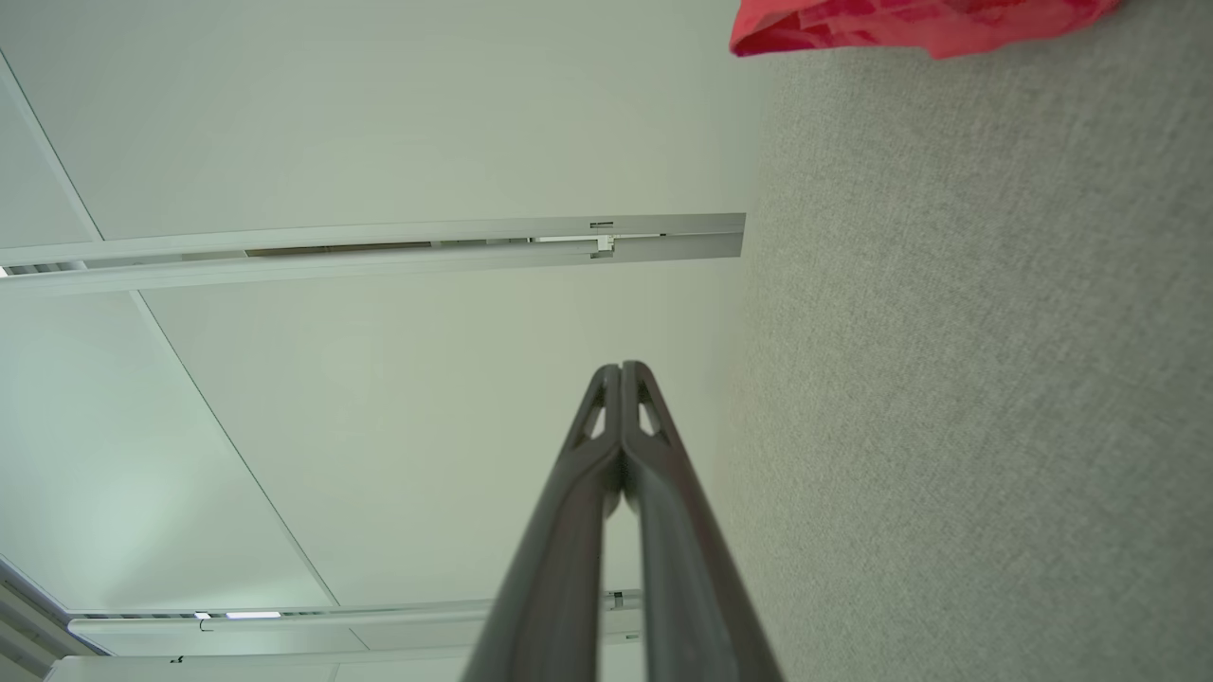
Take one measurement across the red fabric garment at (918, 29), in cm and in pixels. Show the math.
Actual size ≈ 11.6 cm
Edge pixels: (733, 29), (1078, 29)
Size in the image = 1078 - 733 = 345 px
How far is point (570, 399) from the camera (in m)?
0.910
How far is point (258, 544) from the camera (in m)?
1.159
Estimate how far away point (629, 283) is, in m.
0.788
